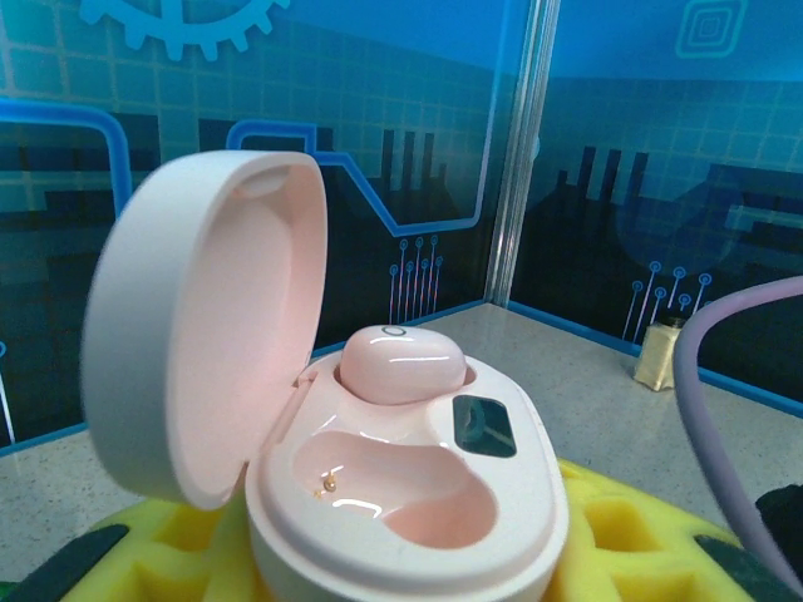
The distance from the camera to the pinkish earbud is 3.2 inches.
The longest side of the pinkish earbud is approximately 0.9 inches.
The z-distance from the camera to the lid near column 241, row 331 is 3.1 inches.
